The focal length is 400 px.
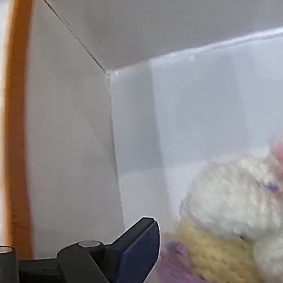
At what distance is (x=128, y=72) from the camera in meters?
0.25

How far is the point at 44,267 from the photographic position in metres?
0.10

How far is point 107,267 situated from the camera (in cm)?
10.7

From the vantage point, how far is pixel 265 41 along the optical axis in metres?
0.23

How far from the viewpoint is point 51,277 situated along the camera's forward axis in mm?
98

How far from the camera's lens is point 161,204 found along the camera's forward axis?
0.22 metres
